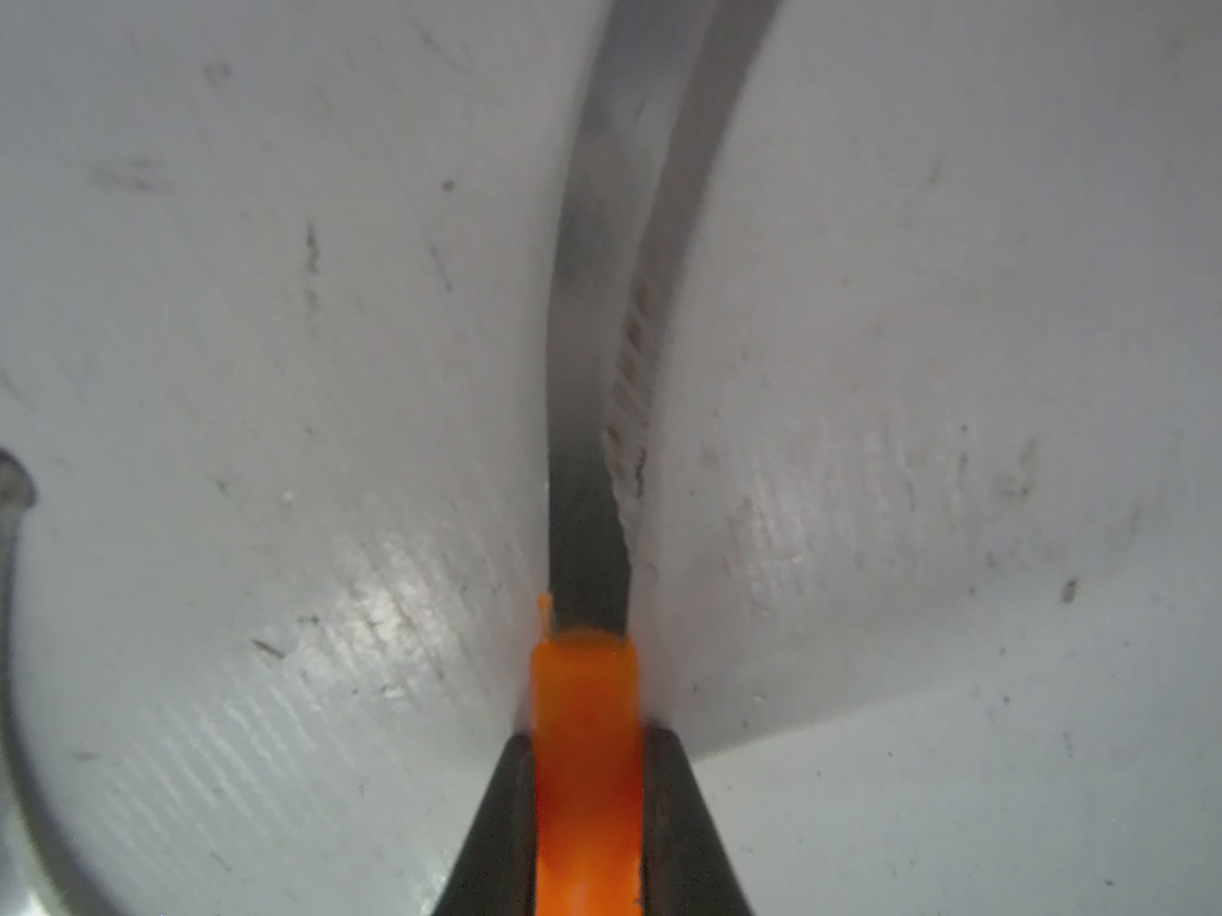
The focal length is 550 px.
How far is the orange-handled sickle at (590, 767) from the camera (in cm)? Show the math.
Physical size ≈ 1.6 cm
Edges: (535, 768), (643, 767)
Size in the image = sqrt((643 - 535)^2 + (768 - 767)^2) = 108 px
Depth = focal length * physical size / size in the image = 550 * 1.6 / 108 = 8.1 cm
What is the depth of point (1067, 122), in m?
0.06
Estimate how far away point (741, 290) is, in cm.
6.7
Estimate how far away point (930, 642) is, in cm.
8.5
